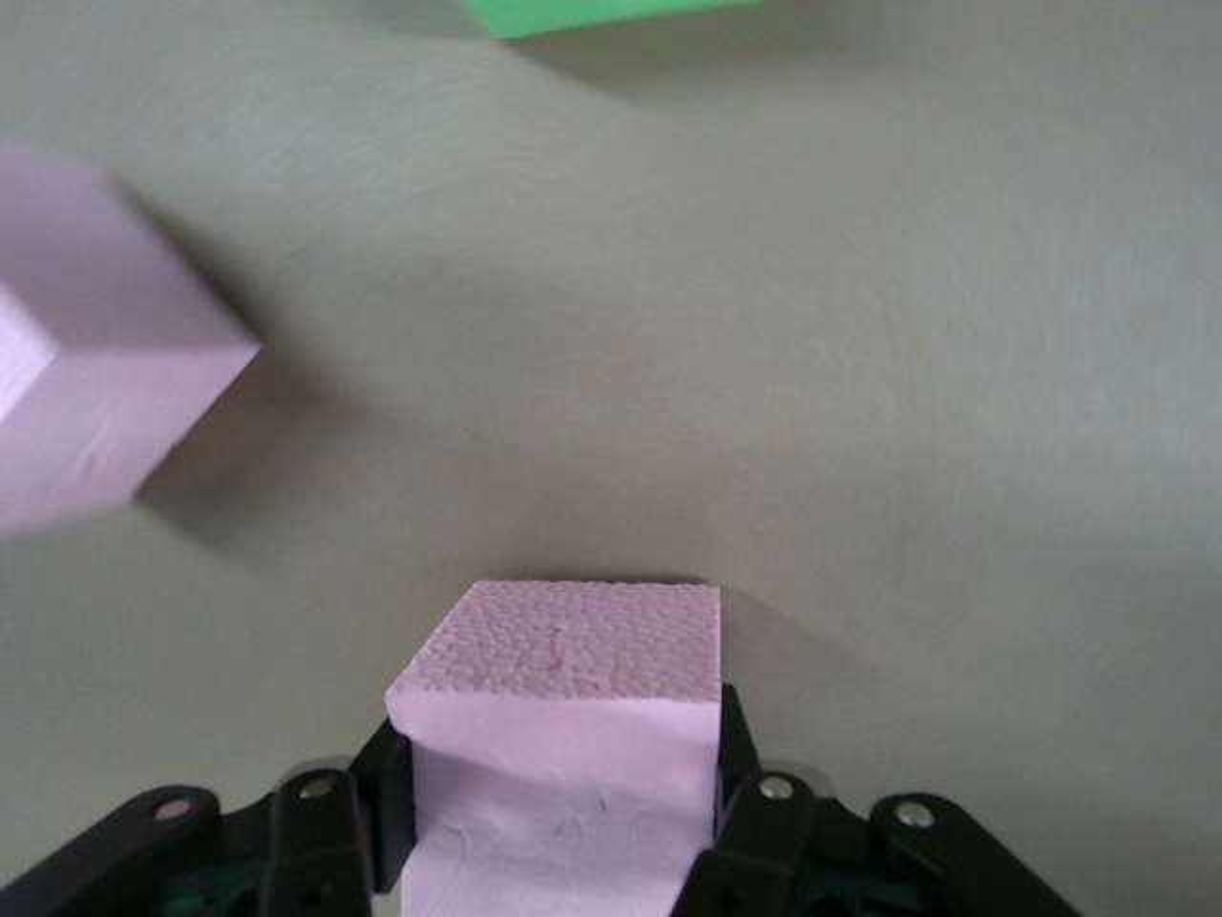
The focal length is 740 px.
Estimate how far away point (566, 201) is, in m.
0.17
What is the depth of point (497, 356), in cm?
17.8
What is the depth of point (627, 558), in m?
0.18
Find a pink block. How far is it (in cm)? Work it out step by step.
Position in the image: (558, 707)
Opposite edges: (415, 749), (716, 749)
Apparent size = 716 − 415 = 301 px
Real size ≈ 5.3 cm
Distance from the camera = focal length × real size ÷ apparent size = 740 × 5.3 ÷ 301 = 13.0 cm
